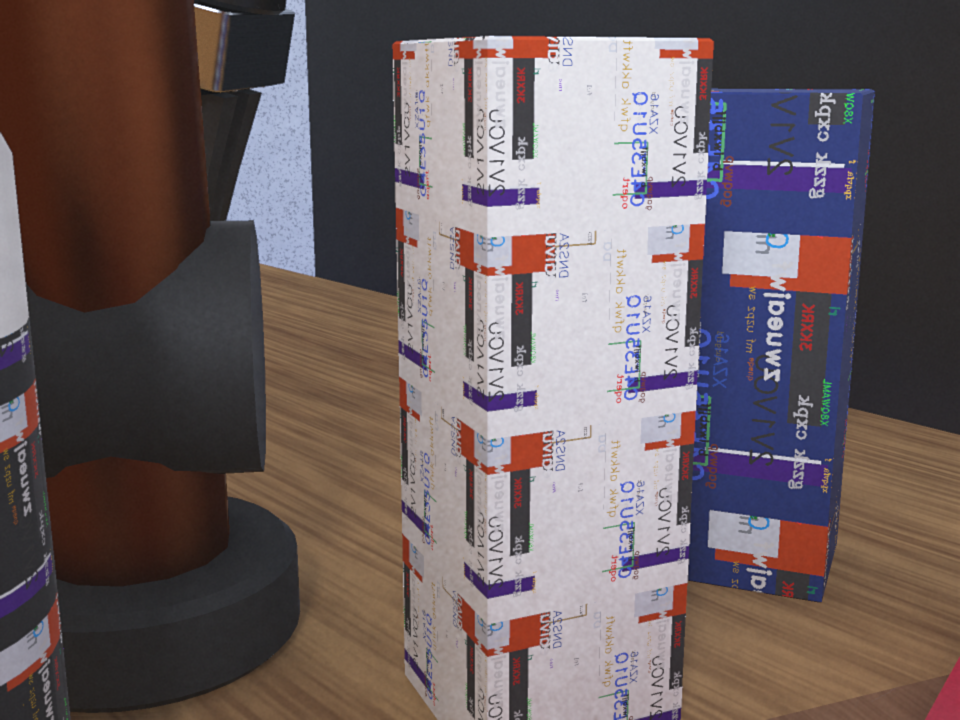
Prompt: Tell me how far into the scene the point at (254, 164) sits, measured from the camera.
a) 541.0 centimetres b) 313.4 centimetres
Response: b

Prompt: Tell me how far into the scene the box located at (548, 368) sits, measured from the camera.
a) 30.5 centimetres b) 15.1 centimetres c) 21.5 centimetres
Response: a

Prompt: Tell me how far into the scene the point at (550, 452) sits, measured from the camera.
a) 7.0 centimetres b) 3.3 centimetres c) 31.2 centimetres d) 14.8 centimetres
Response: c

